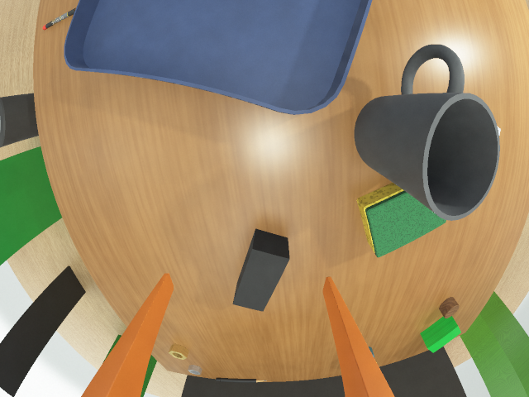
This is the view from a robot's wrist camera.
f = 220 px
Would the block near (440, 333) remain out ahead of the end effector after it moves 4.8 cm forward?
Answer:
no
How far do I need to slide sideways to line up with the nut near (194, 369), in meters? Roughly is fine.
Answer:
left: 0.13 m
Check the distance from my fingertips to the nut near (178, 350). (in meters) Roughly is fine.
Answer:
approx. 0.31 m
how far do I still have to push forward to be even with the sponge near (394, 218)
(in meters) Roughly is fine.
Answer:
approx. 0.05 m
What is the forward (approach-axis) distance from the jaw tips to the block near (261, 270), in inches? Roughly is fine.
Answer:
approx. 2 in
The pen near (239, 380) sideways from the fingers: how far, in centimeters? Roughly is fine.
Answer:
left: 4 cm
